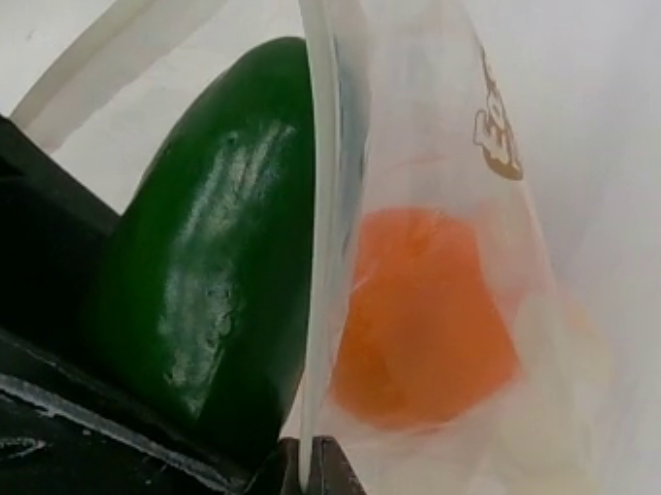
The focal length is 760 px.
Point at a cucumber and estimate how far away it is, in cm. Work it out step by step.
Location: (198, 301)
Edge pixels: (109, 242), (308, 255)
Size in the image = √((308 − 109)² + (255 − 242)²) = 199 px
True size ≈ 3.4 cm
Depth = focal length × true size ÷ size in the image = 760 × 3.4 ÷ 199 = 13.0 cm
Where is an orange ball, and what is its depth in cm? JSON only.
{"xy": [427, 350], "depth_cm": 25.0}
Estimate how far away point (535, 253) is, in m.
0.293
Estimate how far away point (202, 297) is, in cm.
12.0
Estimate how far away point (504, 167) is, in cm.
30.1
